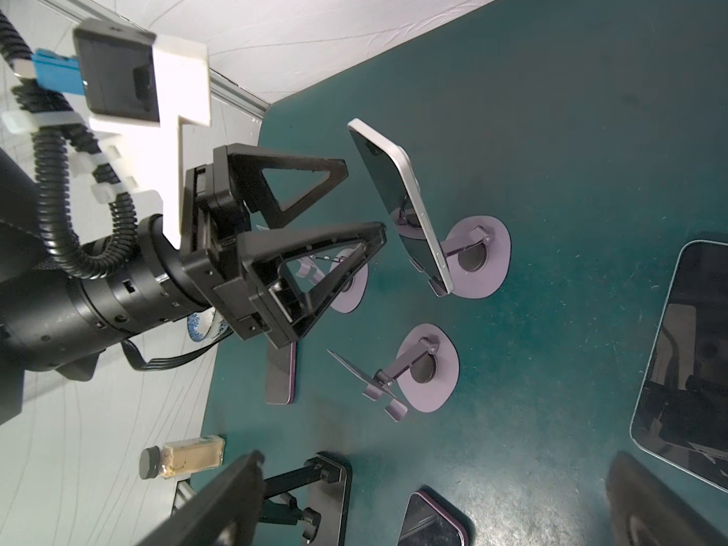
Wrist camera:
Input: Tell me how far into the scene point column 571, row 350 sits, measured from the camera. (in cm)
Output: around 27.5 centimeters
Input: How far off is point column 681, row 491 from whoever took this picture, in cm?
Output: around 20.5 centimeters
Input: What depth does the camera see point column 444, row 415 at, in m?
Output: around 0.354 meters
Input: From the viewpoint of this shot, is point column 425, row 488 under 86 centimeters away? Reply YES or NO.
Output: YES
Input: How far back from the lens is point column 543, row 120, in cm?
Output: around 33.4 centimeters
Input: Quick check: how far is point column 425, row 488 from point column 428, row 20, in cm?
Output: around 55.0 centimeters
